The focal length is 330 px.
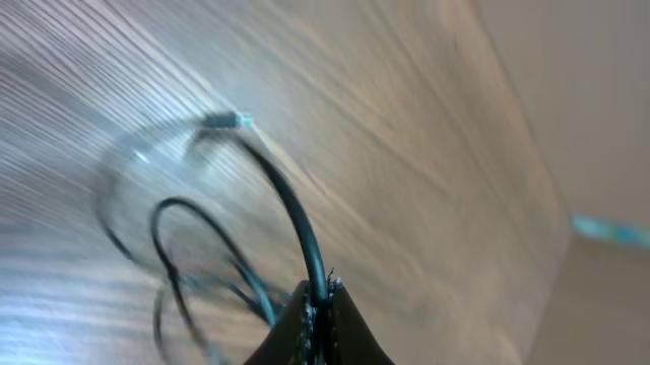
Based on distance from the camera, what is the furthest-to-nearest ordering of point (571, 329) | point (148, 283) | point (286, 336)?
point (571, 329) > point (148, 283) > point (286, 336)

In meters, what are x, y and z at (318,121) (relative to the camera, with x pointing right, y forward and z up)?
(-0.008, 0.360, 0.068)

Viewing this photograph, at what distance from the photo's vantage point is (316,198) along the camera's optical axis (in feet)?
1.220

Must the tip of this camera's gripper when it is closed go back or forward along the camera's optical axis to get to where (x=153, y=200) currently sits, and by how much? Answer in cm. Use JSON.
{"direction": "forward", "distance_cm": 17.8}

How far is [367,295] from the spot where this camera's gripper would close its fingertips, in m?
0.371

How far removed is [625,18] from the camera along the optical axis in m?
0.421

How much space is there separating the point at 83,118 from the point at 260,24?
6.63 inches

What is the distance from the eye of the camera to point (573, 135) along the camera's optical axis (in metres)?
0.623

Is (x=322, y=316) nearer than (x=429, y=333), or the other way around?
(x=322, y=316)

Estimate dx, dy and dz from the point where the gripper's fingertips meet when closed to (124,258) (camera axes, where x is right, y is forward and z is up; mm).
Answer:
(-162, 170, -27)

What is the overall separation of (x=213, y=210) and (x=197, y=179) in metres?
0.032

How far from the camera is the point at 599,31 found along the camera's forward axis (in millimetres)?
448

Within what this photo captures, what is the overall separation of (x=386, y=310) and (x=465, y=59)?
1.311 ft

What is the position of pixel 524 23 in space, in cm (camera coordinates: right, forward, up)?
(29.7, 48.8, 23.9)

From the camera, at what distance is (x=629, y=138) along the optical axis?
1.865ft

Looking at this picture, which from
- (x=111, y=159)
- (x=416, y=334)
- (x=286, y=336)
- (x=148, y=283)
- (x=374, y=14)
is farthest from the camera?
(x=416, y=334)

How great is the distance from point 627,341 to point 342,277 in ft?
2.502

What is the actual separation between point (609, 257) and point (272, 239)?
0.926 meters

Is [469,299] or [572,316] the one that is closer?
[469,299]

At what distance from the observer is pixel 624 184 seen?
0.667m

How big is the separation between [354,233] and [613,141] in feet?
1.743

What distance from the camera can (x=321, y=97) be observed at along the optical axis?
1.179 ft

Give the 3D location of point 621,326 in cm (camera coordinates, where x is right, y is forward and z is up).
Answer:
(67.6, 75.0, -33.0)

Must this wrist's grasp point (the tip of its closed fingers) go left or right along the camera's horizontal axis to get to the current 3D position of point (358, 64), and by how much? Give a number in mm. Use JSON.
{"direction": "right", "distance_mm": 38}

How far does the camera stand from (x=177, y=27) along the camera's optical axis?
0.266m

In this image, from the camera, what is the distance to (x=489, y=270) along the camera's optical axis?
2.117 feet

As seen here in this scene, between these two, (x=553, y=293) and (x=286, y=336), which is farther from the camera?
(x=553, y=293)
